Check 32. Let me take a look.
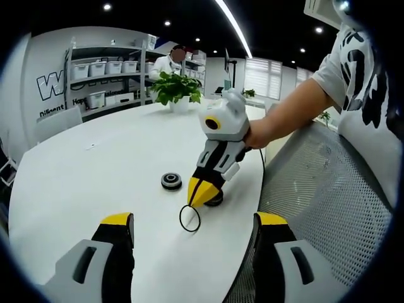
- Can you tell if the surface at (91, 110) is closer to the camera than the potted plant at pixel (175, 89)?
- No.
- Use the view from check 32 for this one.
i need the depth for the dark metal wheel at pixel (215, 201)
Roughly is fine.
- 0.23 meters.
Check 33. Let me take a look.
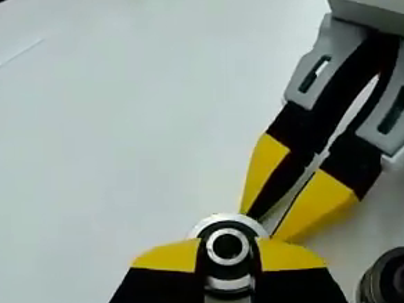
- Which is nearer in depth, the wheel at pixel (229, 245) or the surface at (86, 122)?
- The wheel at pixel (229, 245).
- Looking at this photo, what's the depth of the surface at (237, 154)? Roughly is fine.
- 0.20 meters.
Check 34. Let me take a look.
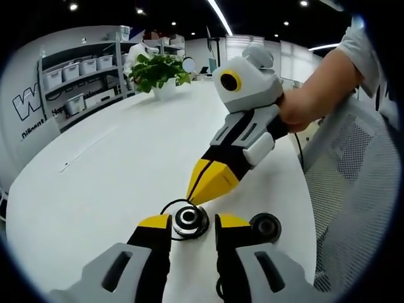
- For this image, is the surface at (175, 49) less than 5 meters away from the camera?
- Yes.
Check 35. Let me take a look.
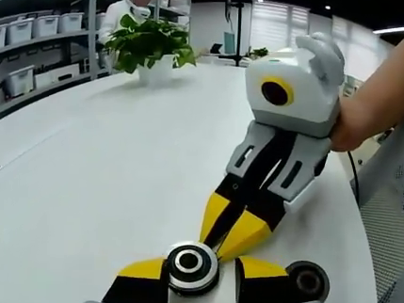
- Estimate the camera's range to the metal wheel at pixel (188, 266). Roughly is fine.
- 0.12 meters.
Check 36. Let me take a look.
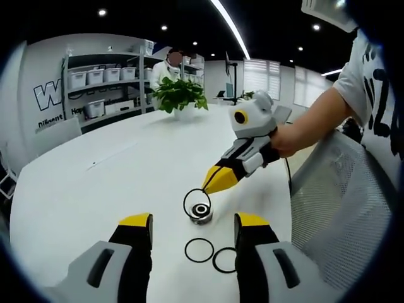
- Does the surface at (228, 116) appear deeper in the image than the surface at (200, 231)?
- Yes.
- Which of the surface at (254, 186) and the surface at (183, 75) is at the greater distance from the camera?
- The surface at (183, 75).
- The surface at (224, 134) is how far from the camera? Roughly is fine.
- 0.64 meters.
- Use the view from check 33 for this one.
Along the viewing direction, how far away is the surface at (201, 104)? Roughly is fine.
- 0.24 meters.
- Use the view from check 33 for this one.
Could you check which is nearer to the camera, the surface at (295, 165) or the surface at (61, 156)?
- The surface at (295, 165).
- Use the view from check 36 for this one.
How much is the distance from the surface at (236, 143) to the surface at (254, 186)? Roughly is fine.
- 0.12 meters.
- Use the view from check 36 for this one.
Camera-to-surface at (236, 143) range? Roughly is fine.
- 0.25 meters.
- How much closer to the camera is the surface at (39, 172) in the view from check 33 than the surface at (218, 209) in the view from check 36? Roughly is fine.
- 0.05 meters.
